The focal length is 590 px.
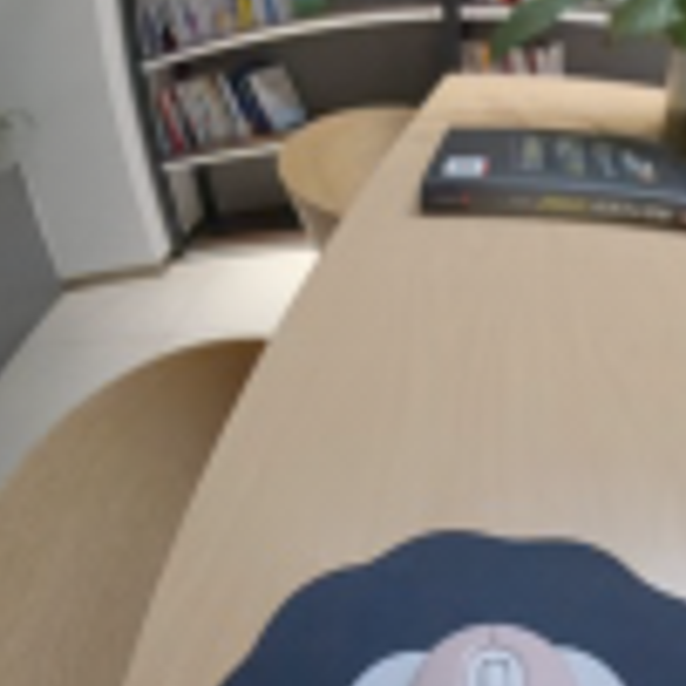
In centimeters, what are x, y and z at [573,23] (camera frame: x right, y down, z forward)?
(68.3, -115.0, 171.7)

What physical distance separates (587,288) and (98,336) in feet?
6.700

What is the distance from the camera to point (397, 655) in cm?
20.1

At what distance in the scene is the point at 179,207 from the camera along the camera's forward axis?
7.988ft

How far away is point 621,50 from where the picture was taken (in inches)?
67.37

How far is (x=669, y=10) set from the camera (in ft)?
1.439

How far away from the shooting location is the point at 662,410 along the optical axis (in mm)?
279

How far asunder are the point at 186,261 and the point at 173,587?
2.297 m

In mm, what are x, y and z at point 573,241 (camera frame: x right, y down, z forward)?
(172, -85, 435)

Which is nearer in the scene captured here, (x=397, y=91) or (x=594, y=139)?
(x=594, y=139)

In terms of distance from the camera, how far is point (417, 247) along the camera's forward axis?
1.486 feet

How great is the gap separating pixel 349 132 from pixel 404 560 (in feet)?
2.653

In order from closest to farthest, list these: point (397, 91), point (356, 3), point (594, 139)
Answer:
point (594, 139)
point (356, 3)
point (397, 91)

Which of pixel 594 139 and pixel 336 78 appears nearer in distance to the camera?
pixel 594 139

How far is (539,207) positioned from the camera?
46.1 centimetres

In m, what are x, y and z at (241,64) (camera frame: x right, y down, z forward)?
(-0.454, -1.114, 2.132)

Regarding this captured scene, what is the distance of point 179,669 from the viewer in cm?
21.6

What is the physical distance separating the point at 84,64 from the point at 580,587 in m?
2.259

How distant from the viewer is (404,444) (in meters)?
0.291

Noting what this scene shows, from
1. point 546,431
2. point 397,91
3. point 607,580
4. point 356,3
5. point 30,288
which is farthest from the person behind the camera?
point 30,288

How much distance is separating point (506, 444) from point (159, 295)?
2.130 metres

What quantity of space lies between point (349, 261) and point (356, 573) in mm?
269

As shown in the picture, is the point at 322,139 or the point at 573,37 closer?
the point at 322,139
